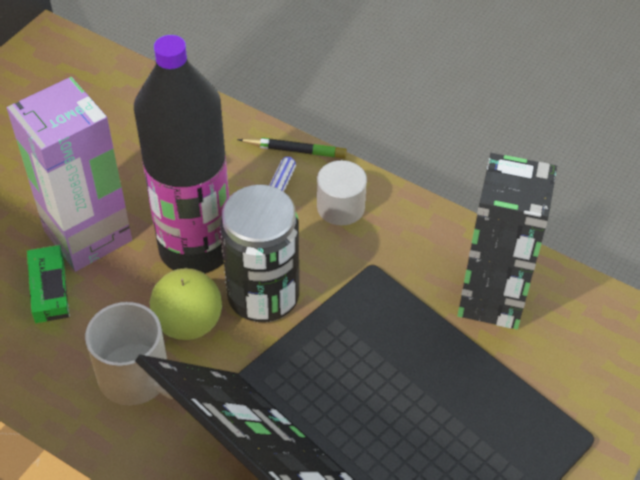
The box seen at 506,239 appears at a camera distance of 1.11m.
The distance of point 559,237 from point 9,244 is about 1.49m.
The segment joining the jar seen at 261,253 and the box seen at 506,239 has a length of 0.25m.
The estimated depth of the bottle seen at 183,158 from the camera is 1.11m.
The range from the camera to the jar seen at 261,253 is 1.12m.
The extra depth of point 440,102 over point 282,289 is 1.56m.
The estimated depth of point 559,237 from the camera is 2.48m.
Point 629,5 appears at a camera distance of 2.97m.
